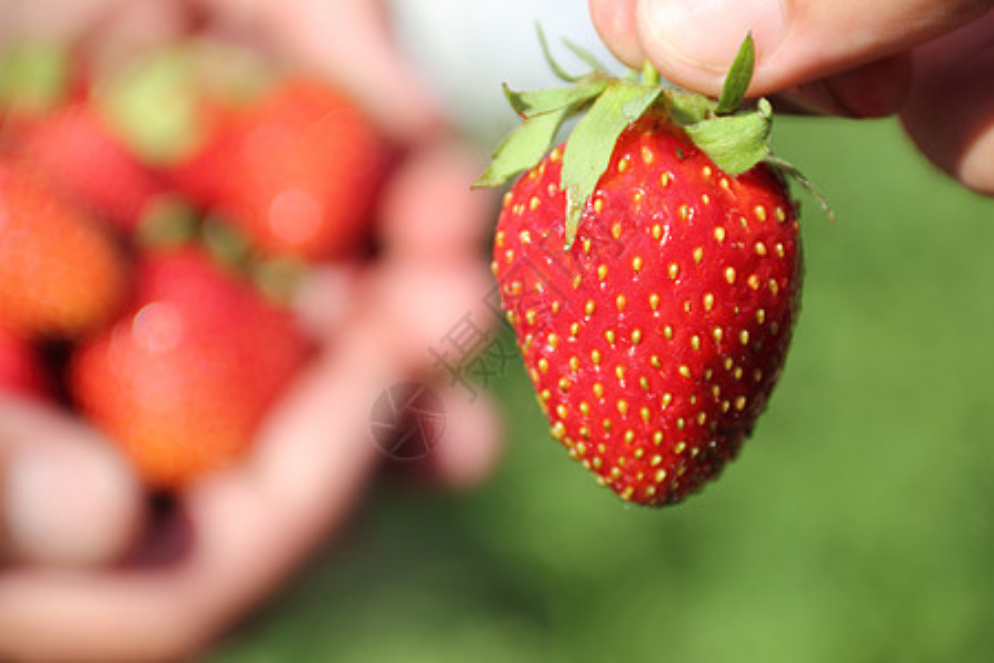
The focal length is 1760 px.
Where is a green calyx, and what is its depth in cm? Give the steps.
Location: (617, 113)
Edge pixels: (493, 153), (772, 109)
Size in pixels = sqrt((772 - 493)**2 + (153 - 109)**2) = 282 px
Actual size ~ 2.8 cm
Distance from the camera = focal length * actual size / size in pixels = 1760 * 2.8 / 282 = 17.5 cm
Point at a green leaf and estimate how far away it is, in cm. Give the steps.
Location: (593, 149)
Edge pixels: (566, 246), (621, 82)
Size in pixels = sqrt((621 - 566)**2 + (246 - 82)**2) = 173 px
Actual size ~ 1.7 cm
Distance from the camera = focal length * actual size / size in pixels = 1760 * 1.7 / 173 = 17.3 cm
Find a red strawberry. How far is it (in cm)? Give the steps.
Location: (648, 288)
Edge pixels: (626, 85), (674, 500)
Size in pixels = sqrt((674 - 626)**2 + (500 - 85)**2) = 418 px
Actual size ~ 4.2 cm
Distance from the camera = focal length * actual size / size in pixels = 1760 * 4.2 / 418 = 17.7 cm
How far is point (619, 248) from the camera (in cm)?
17.6
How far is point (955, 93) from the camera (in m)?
0.213
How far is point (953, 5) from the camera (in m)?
0.171
